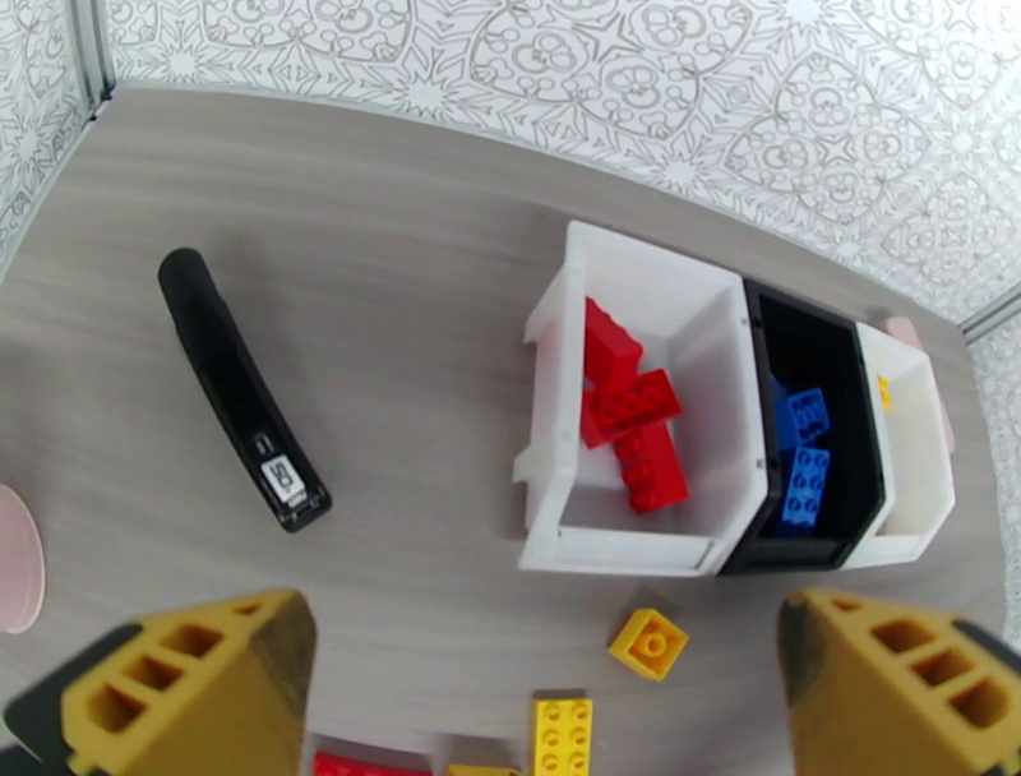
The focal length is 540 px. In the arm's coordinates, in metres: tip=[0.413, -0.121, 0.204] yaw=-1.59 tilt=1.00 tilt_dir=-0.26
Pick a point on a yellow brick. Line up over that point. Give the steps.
Yellow brick: pixel (650, 642)
Where the gripper would land: (412, 621)
Error right in the picture ≈ 0.133 m
Error up in the picture ≈ -0.013 m
Picture right, in the arm's axes = (cos(yaw), sin(yaw)) = (cos(-1.59), sin(-1.59)) = (-0.019, -1.000)
Picture up, in the arm's axes = (-sin(yaw), cos(yaw)) = (1.000, -0.019)
Move = error right * picture right + error up * picture up = 0.133 * (-0.019, -1.000) + (-0.013) * (1.000, -0.019) = (-0.016, -0.133) m
Target = tip + move = (0.413, -0.121) + (-0.016, -0.133) = (0.397, -0.254) m
Length of the move = sqrt((-0.016)^2 + (-0.133)^2) = 0.134 m
Lined up already (within 0.02 m)? 0.134 >= 0.02, so no
